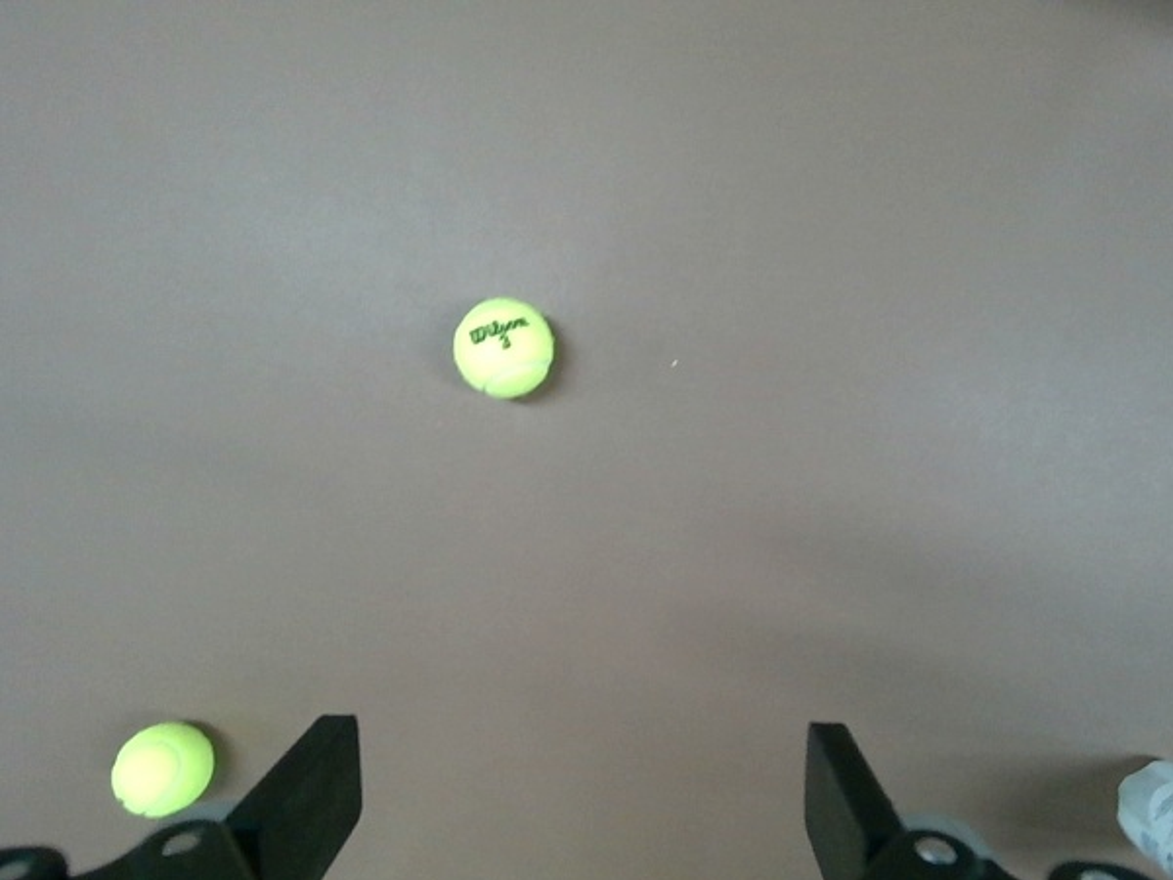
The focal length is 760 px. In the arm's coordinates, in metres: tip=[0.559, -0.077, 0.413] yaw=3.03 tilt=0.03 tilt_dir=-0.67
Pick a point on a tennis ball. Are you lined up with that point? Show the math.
Tennis ball: pixel (505, 343)
Spot straight below the gripper: (634, 520)
Offset right in the picture ≈ -0.082 m
Offset up in the picture ≈ 0.129 m
Picture right, in the arm's axes = (cos(yaw), sin(yaw)) = (cos(3.03), sin(3.03)) = (-0.994, 0.111)
Picture up, in the arm's axes = (-sin(yaw), cos(yaw)) = (-0.111, -0.994)
Move = offset right · picture right + offset up · picture up = -0.082 · (-0.994, 0.111) + 0.129 · (-0.111, -0.994) = (0.067, -0.137) m
Target = tip + move = (0.559, -0.077) + (0.067, -0.137) = (0.626, -0.214) m
Distance to move = √(0.067² + (-0.137)²) = 0.153 m
Lined up (within 0.02 m)? 0.153 ≥ 0.02, so no
